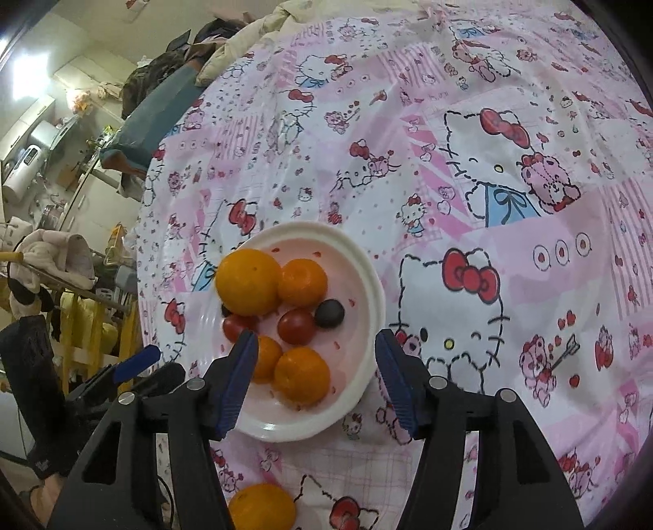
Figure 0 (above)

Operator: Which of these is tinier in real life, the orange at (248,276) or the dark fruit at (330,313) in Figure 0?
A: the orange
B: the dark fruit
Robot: B: the dark fruit
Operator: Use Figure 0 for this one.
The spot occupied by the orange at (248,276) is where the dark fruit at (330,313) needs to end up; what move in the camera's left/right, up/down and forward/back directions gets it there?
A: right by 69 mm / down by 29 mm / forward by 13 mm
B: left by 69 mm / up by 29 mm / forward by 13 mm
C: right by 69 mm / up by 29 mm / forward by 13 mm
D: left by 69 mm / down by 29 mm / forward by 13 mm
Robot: B: left by 69 mm / up by 29 mm / forward by 13 mm
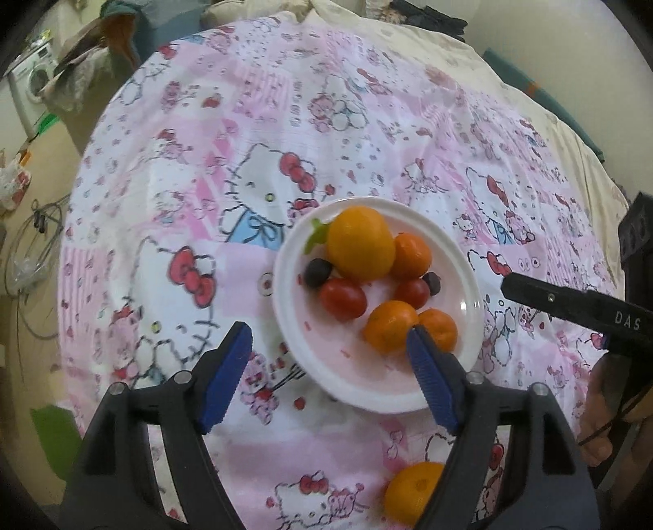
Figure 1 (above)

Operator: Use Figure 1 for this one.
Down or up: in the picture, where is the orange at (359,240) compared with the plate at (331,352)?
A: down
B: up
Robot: B: up
